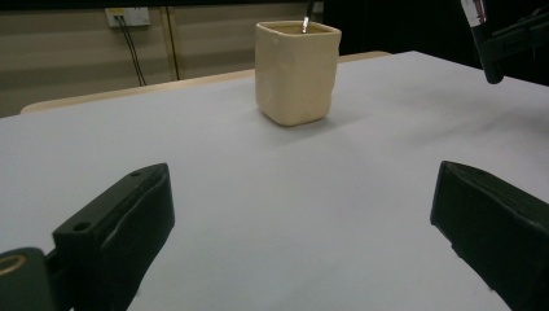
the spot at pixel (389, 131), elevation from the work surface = 0.0 cm.
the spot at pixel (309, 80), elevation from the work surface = 6.1 cm.
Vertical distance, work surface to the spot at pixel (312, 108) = 2.4 cm.
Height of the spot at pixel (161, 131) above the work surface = 0.0 cm.
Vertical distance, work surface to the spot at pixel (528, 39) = 11.0 cm.
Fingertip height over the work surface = 9.8 cm.
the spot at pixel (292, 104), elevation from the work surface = 3.5 cm.
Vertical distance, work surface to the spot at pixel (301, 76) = 6.7 cm.
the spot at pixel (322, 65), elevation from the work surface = 7.6 cm.
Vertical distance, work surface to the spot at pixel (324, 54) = 8.8 cm.
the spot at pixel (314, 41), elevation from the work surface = 10.2 cm.
